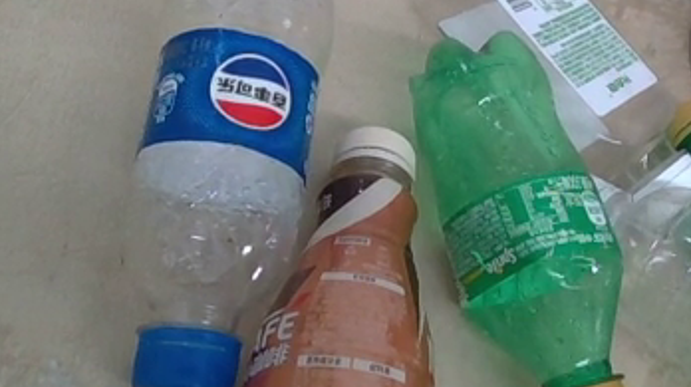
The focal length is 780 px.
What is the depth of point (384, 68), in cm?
35.4
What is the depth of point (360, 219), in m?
0.26
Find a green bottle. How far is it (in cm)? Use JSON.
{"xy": [533, 253], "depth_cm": 26.7}
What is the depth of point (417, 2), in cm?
38.4
